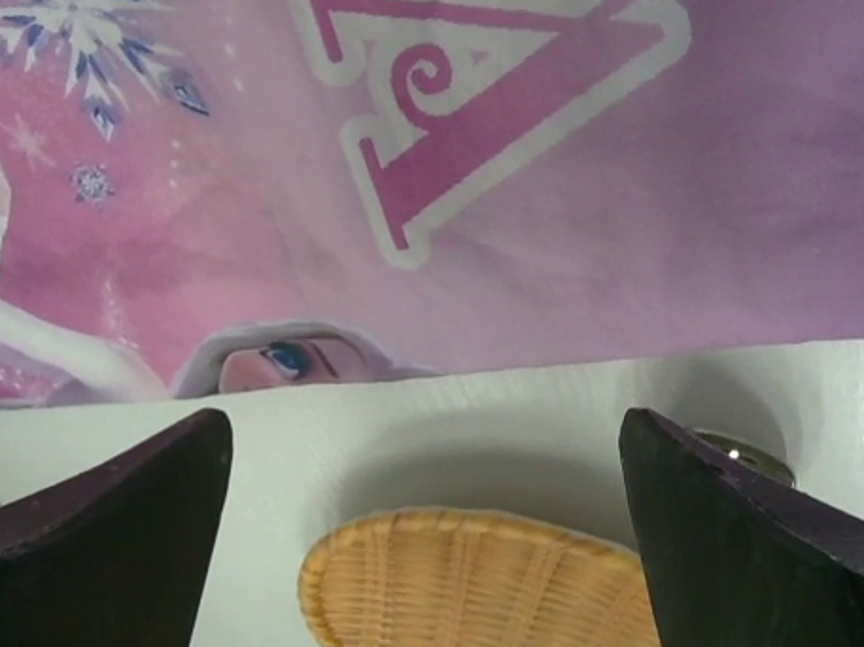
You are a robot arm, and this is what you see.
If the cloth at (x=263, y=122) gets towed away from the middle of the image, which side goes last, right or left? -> Right.
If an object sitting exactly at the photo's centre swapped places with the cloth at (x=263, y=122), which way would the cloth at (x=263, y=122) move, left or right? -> Right.
